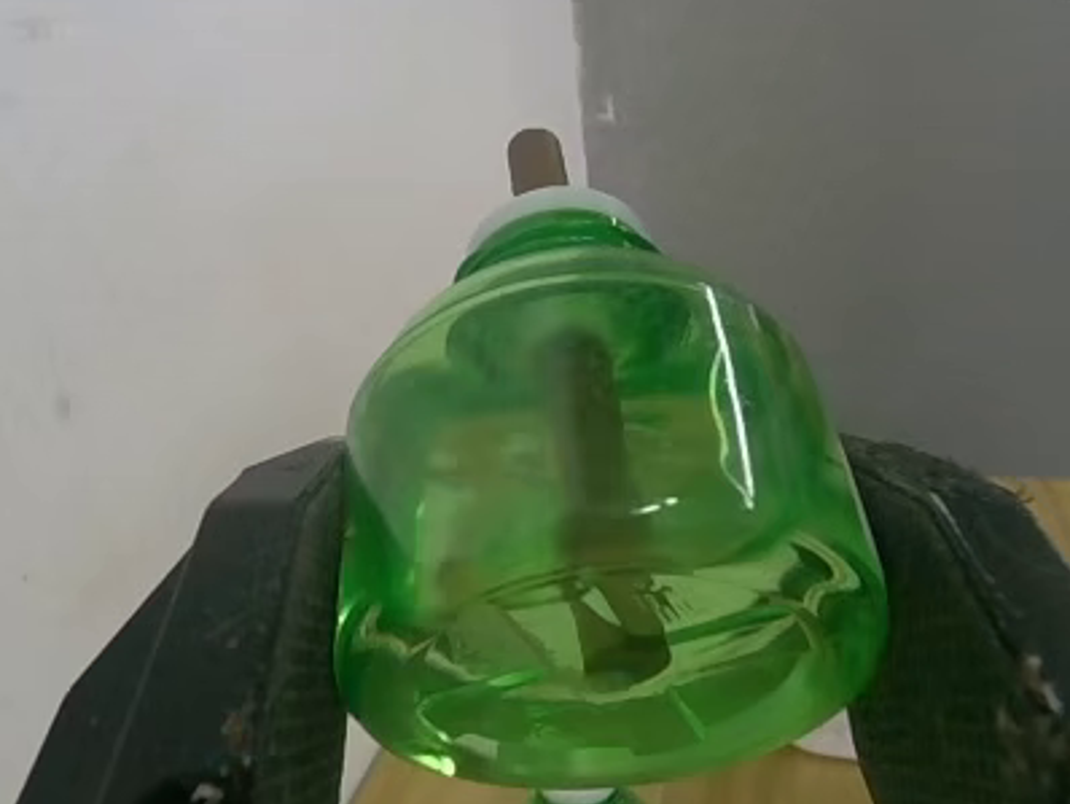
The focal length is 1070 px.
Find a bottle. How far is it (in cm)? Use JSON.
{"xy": [608, 528], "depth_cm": 7.5}
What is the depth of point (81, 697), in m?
0.066
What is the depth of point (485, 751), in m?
0.081
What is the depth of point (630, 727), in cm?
8.1
